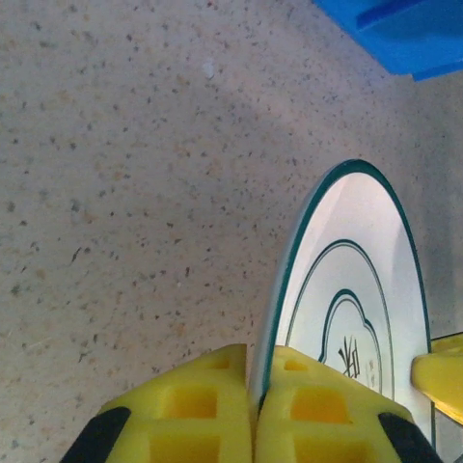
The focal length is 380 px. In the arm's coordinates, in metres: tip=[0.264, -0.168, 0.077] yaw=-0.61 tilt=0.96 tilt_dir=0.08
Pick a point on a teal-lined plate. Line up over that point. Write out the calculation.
Teal-lined plate: pixel (347, 306)
Going straight down, the gripper lands at: (118, 332)
Gap right in the image ≈ 0.065 m
Gap up in the image ≈ 0.009 m
Image right, in the arm's axes = (cos(yaw), sin(yaw)) = (cos(-0.61), sin(-0.61)) = (0.820, -0.573)
Image up, in the arm's axes = (-sin(yaw), cos(yaw)) = (0.573, 0.820)
Move = gap right · image right + gap up · image up = 0.065 · (0.820, -0.573) + 0.009 · (0.573, 0.820) = (0.058, -0.030) m
Goal = tip + move = (0.264, -0.168) + (0.058, -0.030) = (0.322, -0.198) m
Length of the move = √(0.058² + (-0.030)²) = 0.065 m
Lined up to begin with (within 0.02 m)? 0.065 ≥ 0.02, so no
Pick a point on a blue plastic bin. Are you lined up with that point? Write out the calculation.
Blue plastic bin: pixel (424, 39)
Going straight down, the gripper lands at: (118, 332)
Gap right in the image ≈ 0.196 m
Gap up in the image ≈ 0.181 m
Image right, in the arm's axes = (cos(yaw), sin(yaw)) = (cos(-0.61), sin(-0.61)) = (0.820, -0.573)
Image up, in the arm's axes = (-sin(yaw), cos(yaw)) = (0.573, 0.820)
Move = gap right · image right + gap up · image up = 0.196 · (0.820, -0.573) + 0.181 · (0.573, 0.820) = (0.264, 0.036) m
Goal = tip + move = (0.264, -0.168) + (0.264, 0.036) = (0.528, -0.132) m
Length of the move = √(0.264² + 0.036²) = 0.266 m
Lined up (within 0.02 m)? 0.266 ≥ 0.02, so no
